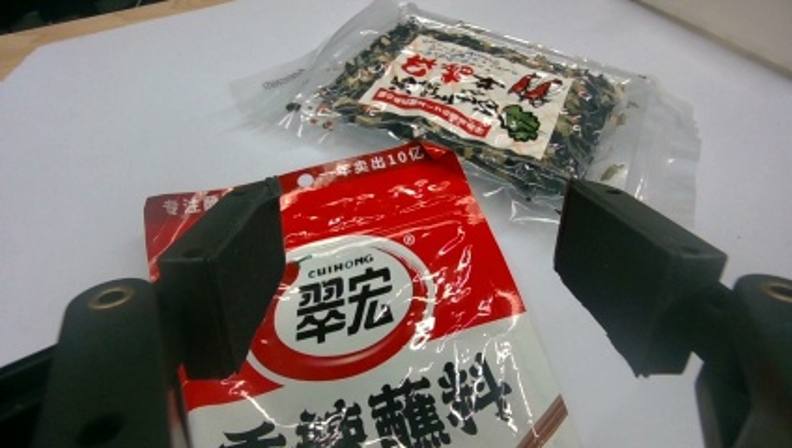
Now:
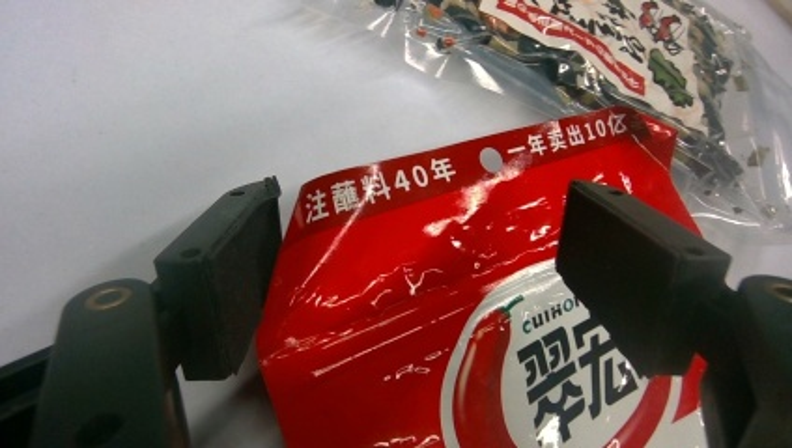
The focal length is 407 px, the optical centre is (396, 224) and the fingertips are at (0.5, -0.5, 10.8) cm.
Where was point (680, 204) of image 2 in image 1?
[468, 199]
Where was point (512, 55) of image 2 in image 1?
[369, 124]
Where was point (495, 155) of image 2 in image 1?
[309, 177]
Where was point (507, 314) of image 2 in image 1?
[297, 265]
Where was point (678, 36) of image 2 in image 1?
[556, 93]
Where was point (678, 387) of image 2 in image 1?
[430, 324]
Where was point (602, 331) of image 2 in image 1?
[374, 282]
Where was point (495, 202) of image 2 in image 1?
[303, 203]
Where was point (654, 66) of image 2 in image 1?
[507, 117]
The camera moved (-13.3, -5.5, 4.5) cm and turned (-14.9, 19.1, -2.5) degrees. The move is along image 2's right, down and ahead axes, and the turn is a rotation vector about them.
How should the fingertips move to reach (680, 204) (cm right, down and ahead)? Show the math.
In image 1: (468, 199)
Lens distortion: small
Corrected for the turn = (468, 199) rotated by (14.9, -19.1, 2.5) degrees = (334, 88)
Disparity in x = 334 − 680 = -346 px
Pixels from centre = 334 − 396 = -62 px
Depth = (focal length × move right − pixels from centre × move ahead) / disparity = (407 × (-13.3) − (-62) × 4.5) / (-346) = (-5413.1 − (-279)) / (-346) = -5134.1 / (-346) = 14.8 cm
Right of the camera ≈ 10.5 cm
Down from the camera ≈ -0.7 cm
Offset = (right, down, depth) − fingertips = (10.5, -0.7, 14.8) − (0.5, -0.5, 10.8) = (10.0, -0.2, 4.0) cm
Between the fingers? no
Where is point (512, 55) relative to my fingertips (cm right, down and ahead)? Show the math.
In image 1: (369, 124)
Lens distortion: small
Corrected for the turn = (369, 124) rotated by (14.9, -19.1, 2.5) degrees = (220, -20)
Disparity in x = 220 − 512 = -292 px
Pixels from centre = 220 − 396 = -176 px
Depth = (focal length × move right − pixels from centre × move ahead) / disparity = (407 × (-13.3) − (-176) × 4.5) / (-292) = (-5413.1 − (-792)) / (-292) = -4621.1 / (-292) = 15.8 cm
Right of the camera = (x − centre x) × depth / focal length = (512 − 396) × 15.8 / 407 = 4.5 cm
Down from the camera = (y − centre y) × depth / focal length = (55 − 224) × 15.8 / 407 = -6.6 cm
Offset = (right, down, depth) − fingertips = (4.5, -6.6, 15.8) − (0.5, -0.5, 10.8) = (4.0, -6.1, 5.0) cm
Between the fingers? no
